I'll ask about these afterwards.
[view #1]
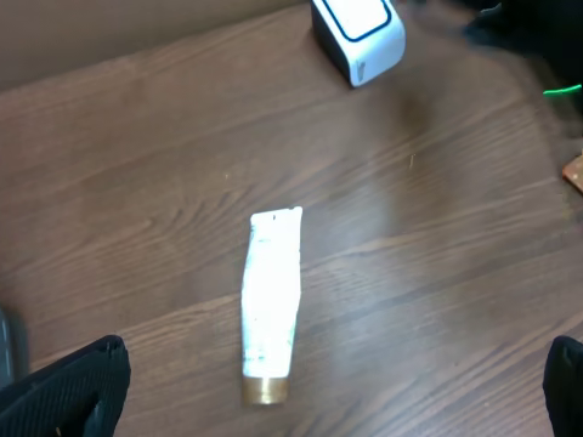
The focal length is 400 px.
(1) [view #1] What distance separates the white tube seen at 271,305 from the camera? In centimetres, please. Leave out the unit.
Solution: 44.1
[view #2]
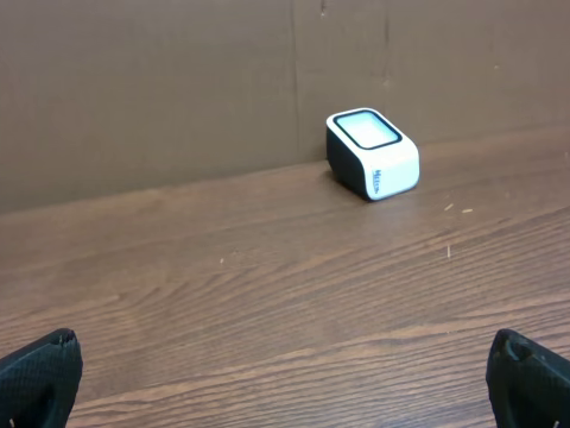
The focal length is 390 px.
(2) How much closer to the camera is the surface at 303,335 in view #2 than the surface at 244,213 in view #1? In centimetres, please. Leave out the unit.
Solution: 18.6
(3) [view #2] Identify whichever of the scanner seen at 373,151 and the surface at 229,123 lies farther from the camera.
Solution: surface at 229,123
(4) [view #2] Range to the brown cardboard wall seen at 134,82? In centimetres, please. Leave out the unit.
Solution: 55.6
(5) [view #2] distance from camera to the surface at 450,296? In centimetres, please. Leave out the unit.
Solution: 35.1
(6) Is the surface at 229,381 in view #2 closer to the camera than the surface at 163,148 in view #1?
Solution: Yes.
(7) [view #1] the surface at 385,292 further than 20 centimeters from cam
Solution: Yes.
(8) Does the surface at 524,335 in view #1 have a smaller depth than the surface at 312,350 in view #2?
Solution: No.
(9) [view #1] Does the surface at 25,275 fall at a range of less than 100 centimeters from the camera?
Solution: Yes.
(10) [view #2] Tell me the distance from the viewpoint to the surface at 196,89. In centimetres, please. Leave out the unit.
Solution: 57.5
